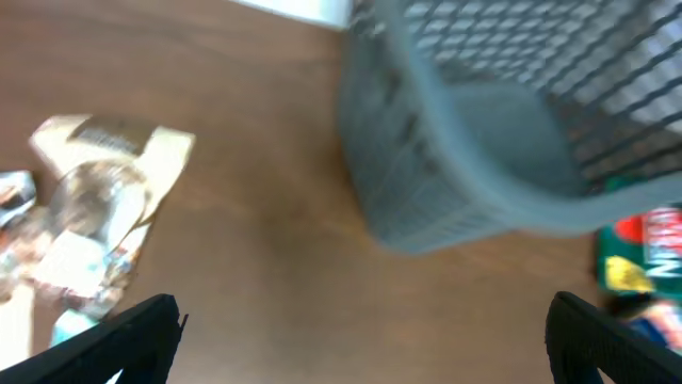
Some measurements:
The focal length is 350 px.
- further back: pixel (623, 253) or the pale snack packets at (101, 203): Pixel (623, 253).
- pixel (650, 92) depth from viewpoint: 41.7 cm.
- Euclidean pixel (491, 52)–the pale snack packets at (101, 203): 53.9 cm.
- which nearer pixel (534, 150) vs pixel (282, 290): Pixel (282, 290).
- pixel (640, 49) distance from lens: 42.6 cm.
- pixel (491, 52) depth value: 50.7 cm.
